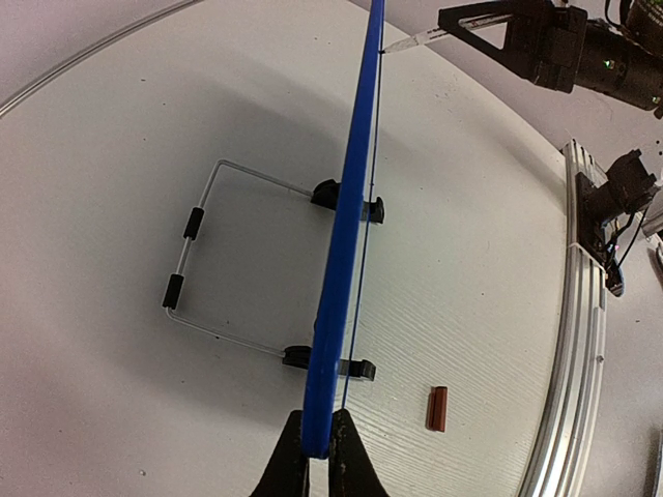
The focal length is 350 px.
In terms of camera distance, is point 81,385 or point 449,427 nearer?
point 81,385

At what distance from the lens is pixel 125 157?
30.6 cm

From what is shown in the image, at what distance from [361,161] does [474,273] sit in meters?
0.33

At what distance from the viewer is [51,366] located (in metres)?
0.20

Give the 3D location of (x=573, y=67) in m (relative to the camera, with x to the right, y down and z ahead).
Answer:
(0.176, -0.122, 0.183)

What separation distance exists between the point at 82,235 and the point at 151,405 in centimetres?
15.6

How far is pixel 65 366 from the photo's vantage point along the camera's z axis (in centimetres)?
21.0

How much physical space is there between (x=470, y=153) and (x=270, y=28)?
0.36 meters

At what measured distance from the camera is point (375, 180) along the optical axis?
38.3 cm

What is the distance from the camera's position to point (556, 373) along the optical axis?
1.123 feet

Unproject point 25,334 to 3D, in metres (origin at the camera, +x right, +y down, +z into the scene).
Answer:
(-0.239, 0.075, 0.207)

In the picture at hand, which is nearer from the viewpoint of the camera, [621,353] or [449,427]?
[449,427]

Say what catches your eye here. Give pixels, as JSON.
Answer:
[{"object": "thin bent wire stand", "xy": [174, 291]}]

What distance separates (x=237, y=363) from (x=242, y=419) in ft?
0.14

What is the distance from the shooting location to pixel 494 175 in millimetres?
466

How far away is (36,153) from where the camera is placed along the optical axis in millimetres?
276

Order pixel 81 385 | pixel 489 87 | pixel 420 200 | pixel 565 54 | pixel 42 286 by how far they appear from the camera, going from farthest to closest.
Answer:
pixel 489 87
pixel 420 200
pixel 42 286
pixel 81 385
pixel 565 54

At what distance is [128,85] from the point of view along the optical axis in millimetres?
348
